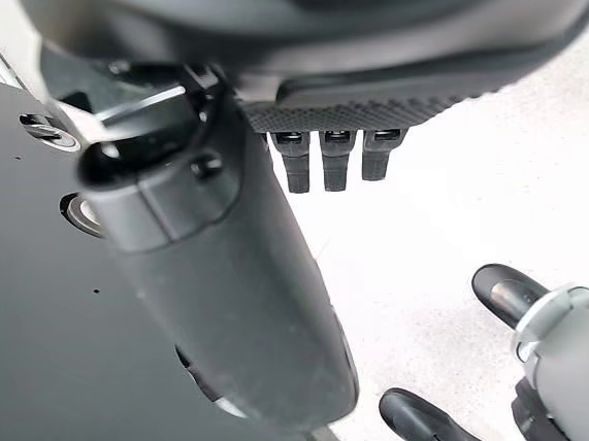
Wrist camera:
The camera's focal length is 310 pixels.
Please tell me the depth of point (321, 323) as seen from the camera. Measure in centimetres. 7.1 cm
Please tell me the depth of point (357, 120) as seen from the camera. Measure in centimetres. 8.2 cm
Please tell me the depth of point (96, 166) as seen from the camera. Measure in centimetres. 5.5 cm
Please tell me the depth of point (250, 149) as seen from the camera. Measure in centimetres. 6.0 cm
